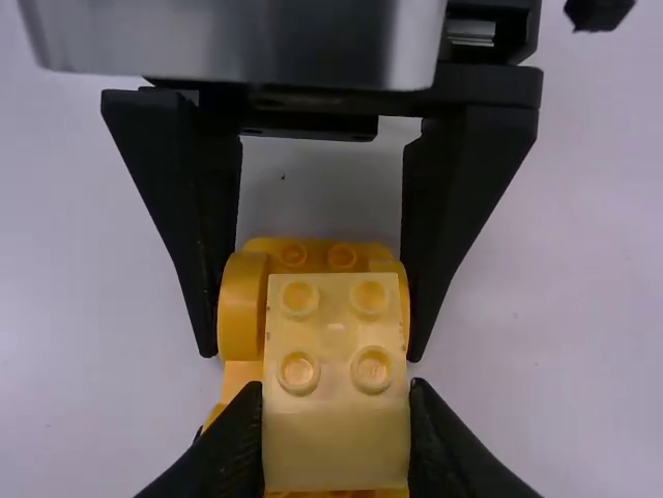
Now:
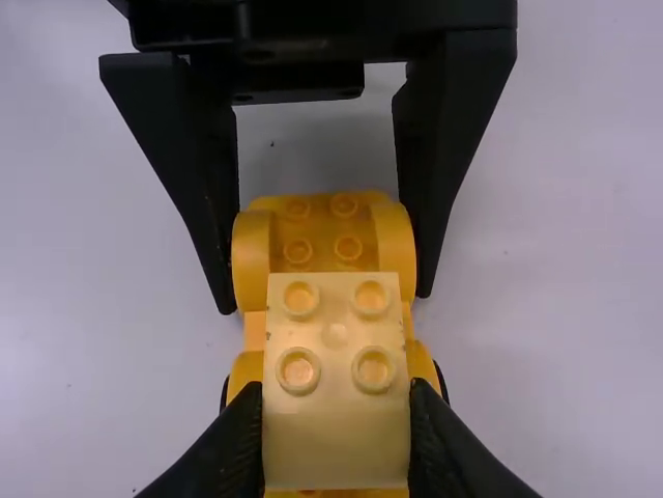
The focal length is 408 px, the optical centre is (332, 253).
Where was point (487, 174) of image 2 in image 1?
[492, 235]
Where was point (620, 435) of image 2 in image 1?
out of view
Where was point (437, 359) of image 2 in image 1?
hidden
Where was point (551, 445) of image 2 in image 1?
out of view
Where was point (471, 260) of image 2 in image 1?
[469, 325]
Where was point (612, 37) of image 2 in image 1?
[626, 108]
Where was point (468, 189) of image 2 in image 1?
[472, 248]
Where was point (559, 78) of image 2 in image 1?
[572, 143]
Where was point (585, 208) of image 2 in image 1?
[588, 281]
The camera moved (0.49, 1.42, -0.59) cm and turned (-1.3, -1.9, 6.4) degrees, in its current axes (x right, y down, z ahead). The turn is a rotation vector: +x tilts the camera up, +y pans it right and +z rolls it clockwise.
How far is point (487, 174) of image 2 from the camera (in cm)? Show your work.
In image 1: (492, 235)
Lens distortion: small
Corrected for the turn = (492, 235) rotated by (1.3, 1.9, -6.4) degrees = (505, 207)
Parallax in y = 207 - 174 = 33 px
Pixels from centre = 207 - 253 = -46 px
Depth = (focal length * move down - pixels from centre * move ahead) / parallax = (408 * 1.42 - (-46) * (-0.59)) / 33 = (579.36 - 27.14) / 33 = 552.22 / 33 = 16.7 cm
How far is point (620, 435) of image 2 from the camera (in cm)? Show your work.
In image 1: out of view, so can't triangulate
Estimated depth: about 12.4 cm
